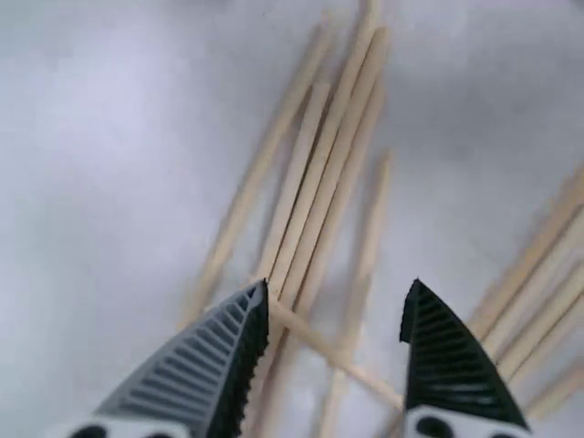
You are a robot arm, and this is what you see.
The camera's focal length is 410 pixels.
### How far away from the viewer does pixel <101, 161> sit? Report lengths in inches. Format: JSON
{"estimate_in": 6.3}

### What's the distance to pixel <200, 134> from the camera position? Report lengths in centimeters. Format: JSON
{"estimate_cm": 15.2}

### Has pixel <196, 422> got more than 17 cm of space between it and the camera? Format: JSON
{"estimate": false}

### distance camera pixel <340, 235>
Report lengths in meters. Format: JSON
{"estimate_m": 0.151}

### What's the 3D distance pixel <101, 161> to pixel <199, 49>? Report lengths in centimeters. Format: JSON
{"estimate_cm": 5.7}

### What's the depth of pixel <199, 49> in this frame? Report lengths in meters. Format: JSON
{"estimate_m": 0.146}

